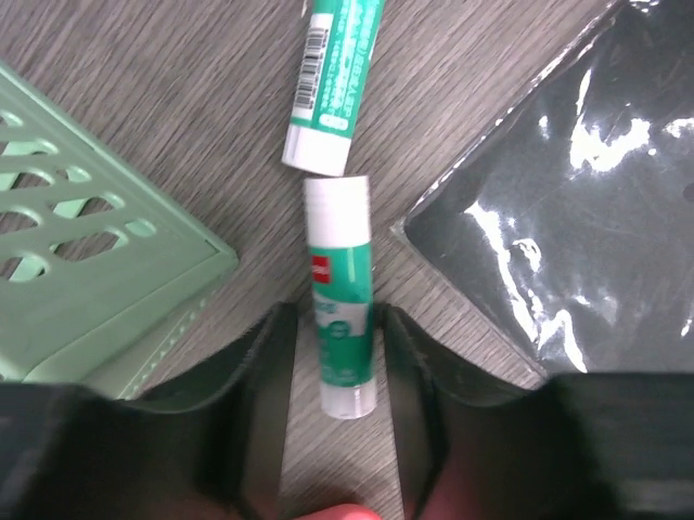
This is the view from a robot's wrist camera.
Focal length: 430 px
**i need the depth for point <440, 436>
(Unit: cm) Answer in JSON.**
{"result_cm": 6.4}

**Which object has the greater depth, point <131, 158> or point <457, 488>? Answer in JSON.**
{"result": "point <131, 158>"}

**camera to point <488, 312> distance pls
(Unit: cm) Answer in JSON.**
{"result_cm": 14.8}

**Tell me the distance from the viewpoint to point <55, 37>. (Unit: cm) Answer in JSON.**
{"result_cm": 13.8}

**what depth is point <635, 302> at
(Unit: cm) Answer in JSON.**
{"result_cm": 14.0}

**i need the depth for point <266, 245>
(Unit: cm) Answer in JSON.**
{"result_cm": 14.9}

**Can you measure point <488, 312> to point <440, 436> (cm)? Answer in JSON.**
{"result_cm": 9.1}

